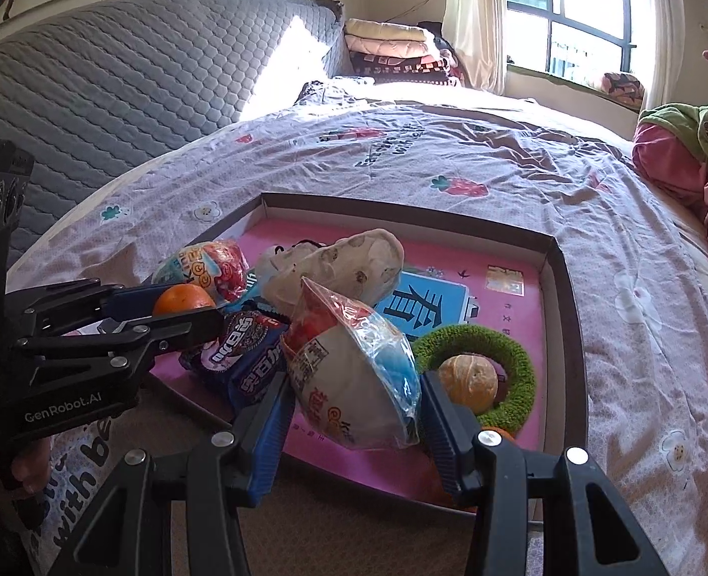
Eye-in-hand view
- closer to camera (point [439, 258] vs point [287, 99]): point [439, 258]
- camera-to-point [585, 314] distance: 0.195 m
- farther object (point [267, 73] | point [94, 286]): point [267, 73]
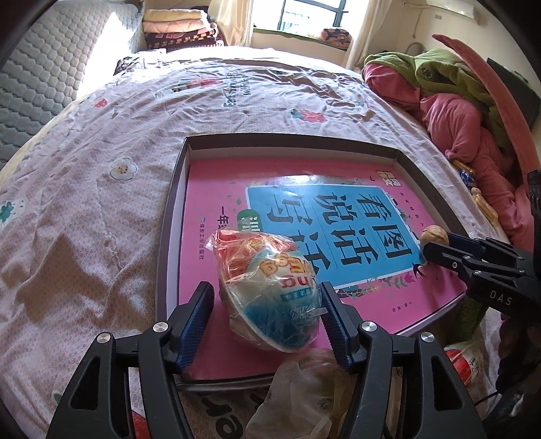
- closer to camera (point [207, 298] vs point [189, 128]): point [207, 298]
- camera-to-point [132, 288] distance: 0.123 m
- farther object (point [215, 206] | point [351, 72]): point [351, 72]
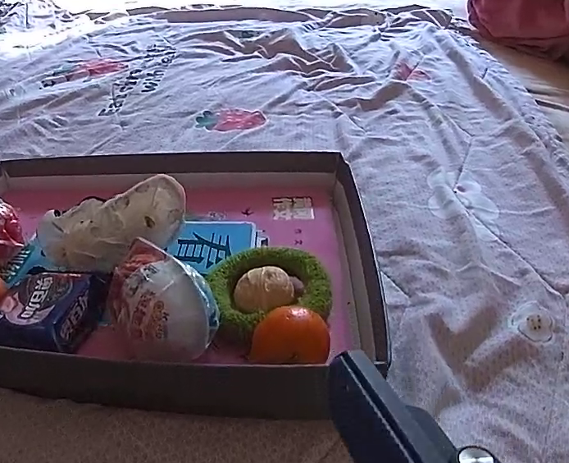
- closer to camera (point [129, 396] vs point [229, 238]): point [129, 396]
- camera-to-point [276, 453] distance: 0.217 m
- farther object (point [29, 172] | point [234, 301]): point [29, 172]
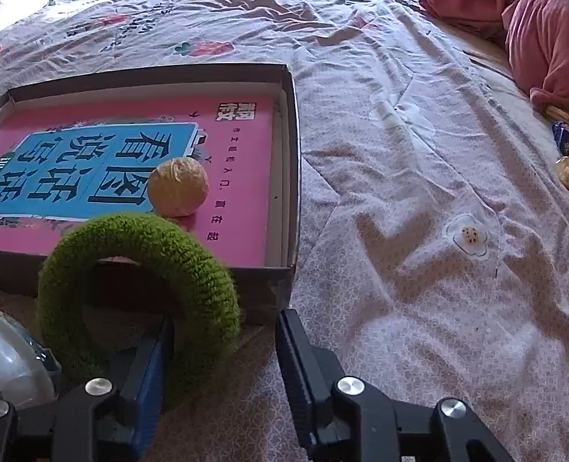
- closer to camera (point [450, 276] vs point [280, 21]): point [450, 276]
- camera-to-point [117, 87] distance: 0.284 m
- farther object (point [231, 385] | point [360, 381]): point [231, 385]
